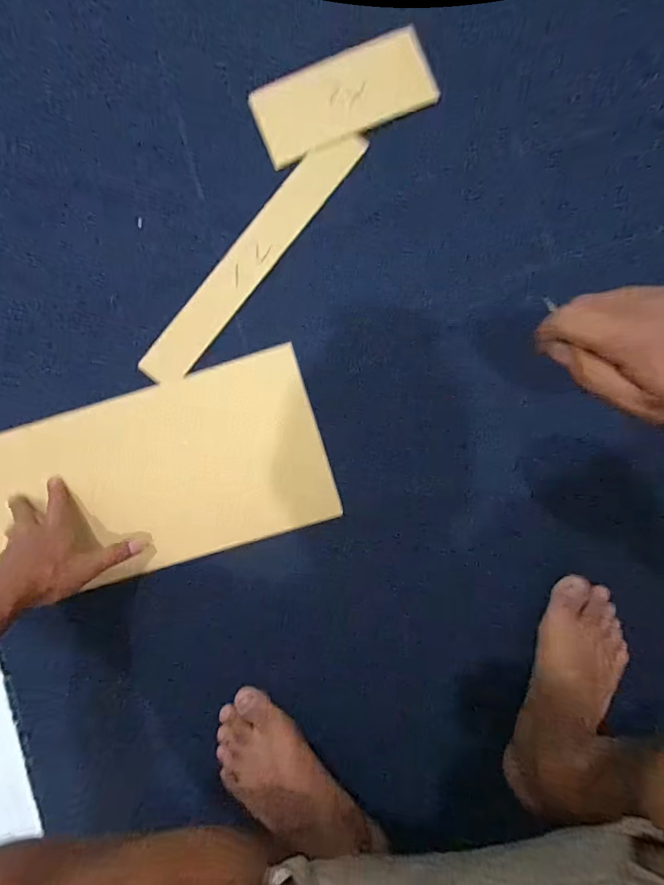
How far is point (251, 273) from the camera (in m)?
0.51
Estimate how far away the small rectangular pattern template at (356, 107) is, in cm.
50.3
